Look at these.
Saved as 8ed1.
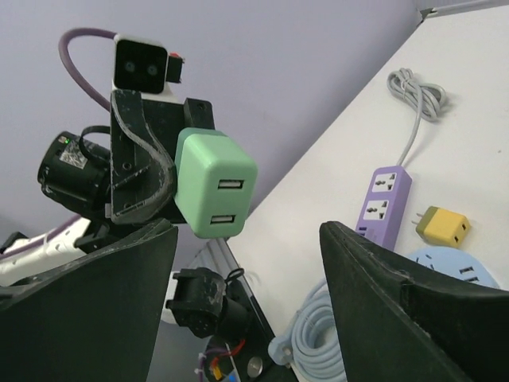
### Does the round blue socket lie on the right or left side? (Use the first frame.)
right

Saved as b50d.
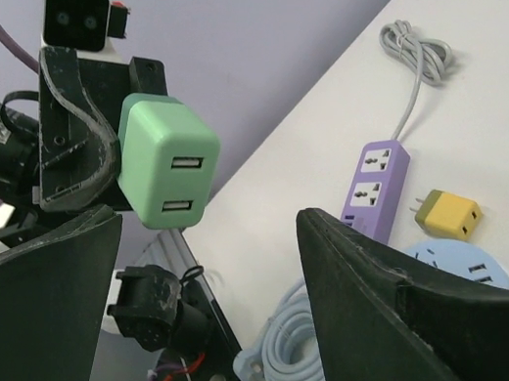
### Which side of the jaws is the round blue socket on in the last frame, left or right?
right

